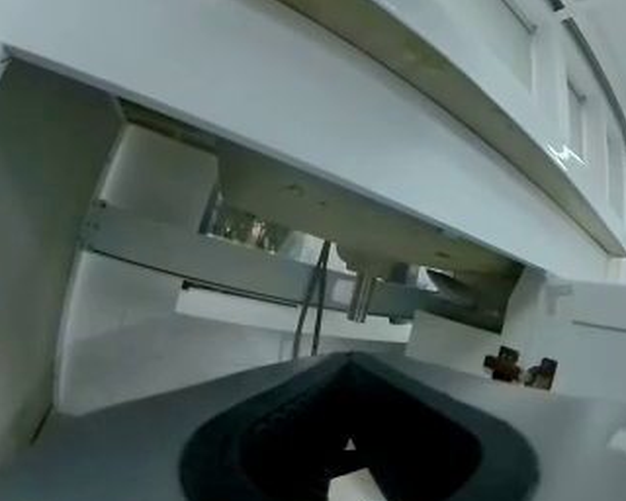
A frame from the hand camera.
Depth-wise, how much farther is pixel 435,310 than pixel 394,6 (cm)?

~38.3 cm

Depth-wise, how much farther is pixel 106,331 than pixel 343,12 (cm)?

~37.4 cm

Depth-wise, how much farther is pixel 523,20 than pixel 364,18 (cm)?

~121.9 cm

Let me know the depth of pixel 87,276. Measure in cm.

~48.6 cm

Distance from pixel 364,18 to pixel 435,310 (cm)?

~49.1 cm

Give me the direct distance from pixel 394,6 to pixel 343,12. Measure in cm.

~3.0 cm

